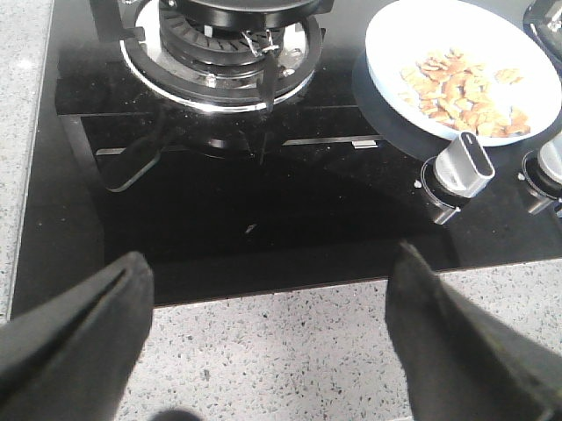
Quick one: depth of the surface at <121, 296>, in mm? Its depth is about 90 mm.
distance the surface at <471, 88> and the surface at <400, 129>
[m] ~0.089 m
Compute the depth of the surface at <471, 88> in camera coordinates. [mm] The depth is 402 mm.
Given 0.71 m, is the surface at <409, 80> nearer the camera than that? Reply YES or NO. YES.
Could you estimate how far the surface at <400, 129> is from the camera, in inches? I'd say 14.7 in.
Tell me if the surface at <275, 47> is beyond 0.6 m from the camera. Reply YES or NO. NO.
